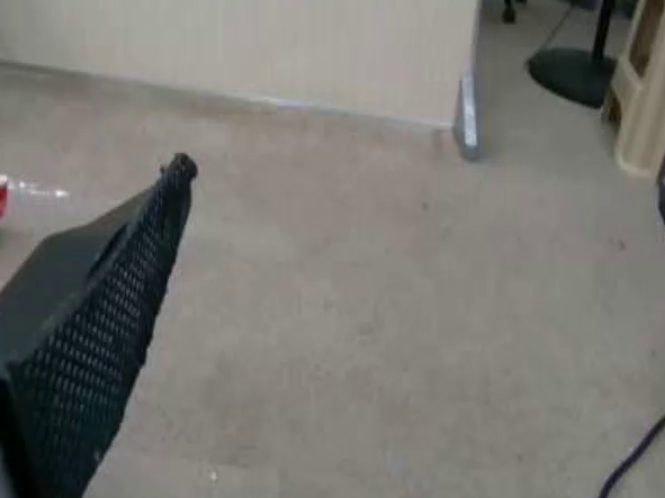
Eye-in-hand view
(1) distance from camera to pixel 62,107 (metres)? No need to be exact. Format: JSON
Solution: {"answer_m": 1.20}
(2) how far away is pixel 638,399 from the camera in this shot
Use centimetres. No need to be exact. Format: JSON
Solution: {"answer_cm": 69}
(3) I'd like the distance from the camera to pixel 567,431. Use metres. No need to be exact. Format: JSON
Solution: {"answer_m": 0.65}
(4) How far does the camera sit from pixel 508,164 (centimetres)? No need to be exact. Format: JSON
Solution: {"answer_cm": 117}
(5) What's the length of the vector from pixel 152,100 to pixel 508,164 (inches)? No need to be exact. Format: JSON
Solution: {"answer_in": 31}
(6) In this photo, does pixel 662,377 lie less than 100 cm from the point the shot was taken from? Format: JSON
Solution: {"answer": true}
